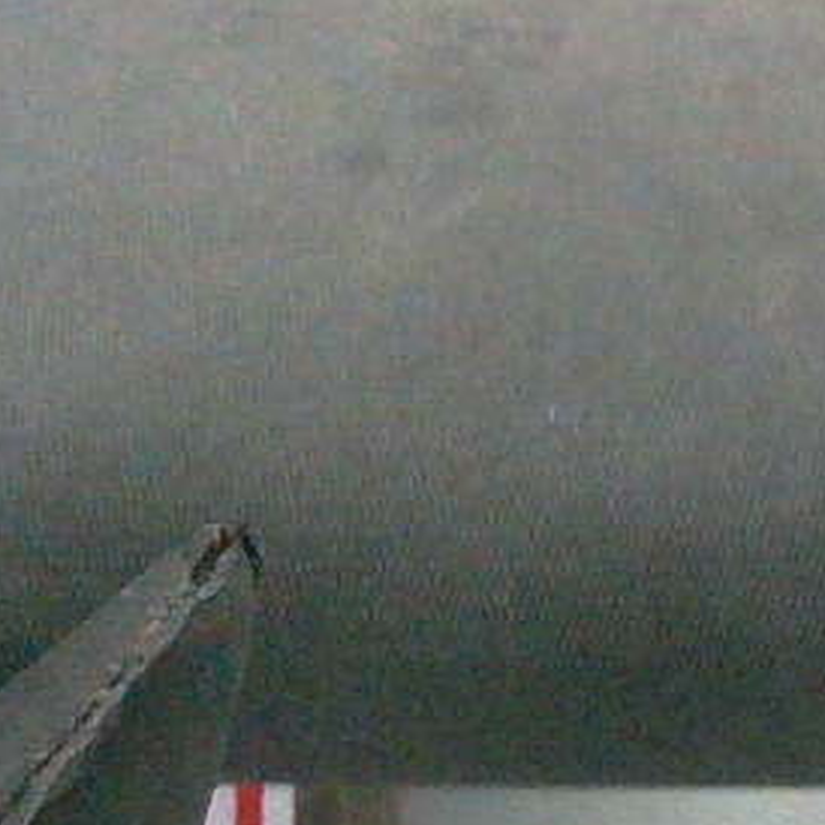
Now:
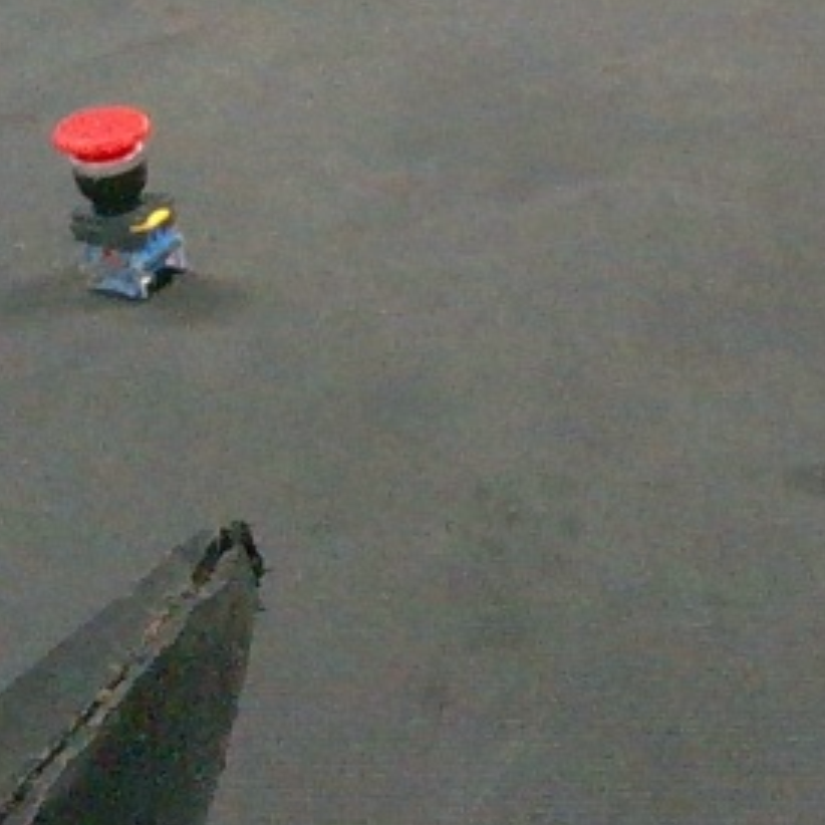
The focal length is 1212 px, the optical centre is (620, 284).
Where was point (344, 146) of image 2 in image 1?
out of view
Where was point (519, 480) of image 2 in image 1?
[488, 7]
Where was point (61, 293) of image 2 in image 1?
out of view
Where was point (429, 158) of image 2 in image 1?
out of view
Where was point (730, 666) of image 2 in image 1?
[760, 132]
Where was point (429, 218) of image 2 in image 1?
out of view
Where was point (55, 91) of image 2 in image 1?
out of view
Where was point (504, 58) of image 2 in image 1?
out of view
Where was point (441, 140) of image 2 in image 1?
out of view
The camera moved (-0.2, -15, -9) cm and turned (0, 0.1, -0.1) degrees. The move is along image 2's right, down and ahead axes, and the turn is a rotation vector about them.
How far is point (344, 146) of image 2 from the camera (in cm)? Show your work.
Match in image 1: out of view, so can't triangulate
Depth by eye ≈ 68.6 cm
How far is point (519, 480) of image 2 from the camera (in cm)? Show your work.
Match in image 1: (488, 7)
Lens distortion: small
Corrected for the turn = (488, 7) rotated by (0, -0.1, 0.1) degrees = (486, 7)
Parallax in y = 7 − 480 = -473 px
Pixels from centre = 7 − 284 = -277 px
Depth = (focal length × move down − pixels from centre × move ahead) ÷ parallax = (1212 × (-15) − (-277) × (-9)) ÷ (-473) = (-18180 − 2493) ÷ (-473) = -20673 ÷ (-473) = 43.7 cm
